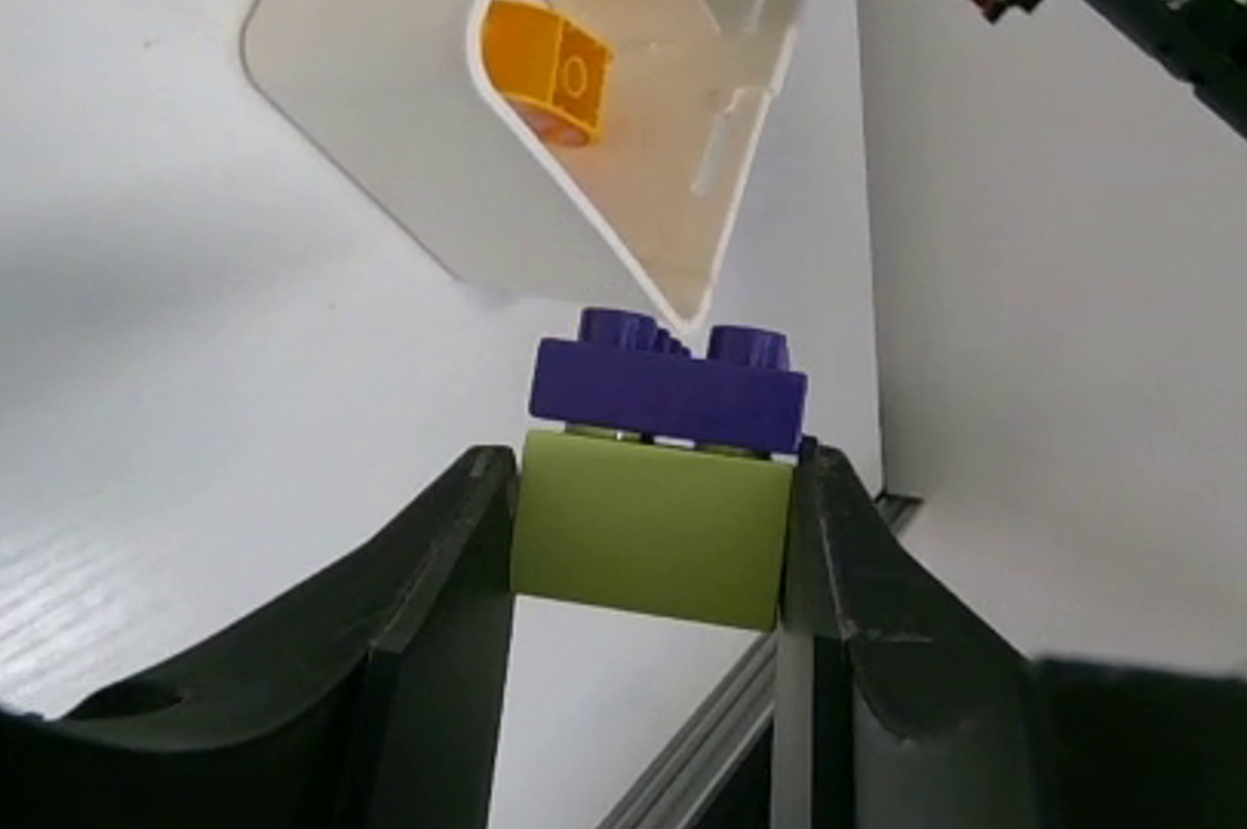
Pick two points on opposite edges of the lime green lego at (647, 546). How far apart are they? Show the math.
Real span ≈ 1.9 cm
Edges: (639, 611), (661, 447)
Span in the image = √((661 − 639)² + (611 − 447)²) = 165 px
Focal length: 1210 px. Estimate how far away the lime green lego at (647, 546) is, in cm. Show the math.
Depth = focal length × real span / span in the image = 1210 × 1.9 / 165 = 13.9 cm
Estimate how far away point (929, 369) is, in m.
0.871
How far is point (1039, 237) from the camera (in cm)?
80.2
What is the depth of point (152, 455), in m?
0.317
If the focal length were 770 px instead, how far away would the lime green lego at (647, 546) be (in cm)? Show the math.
Depth = focal length × real span / span in the image = 770 × 1.9 / 165 = 8.9 cm
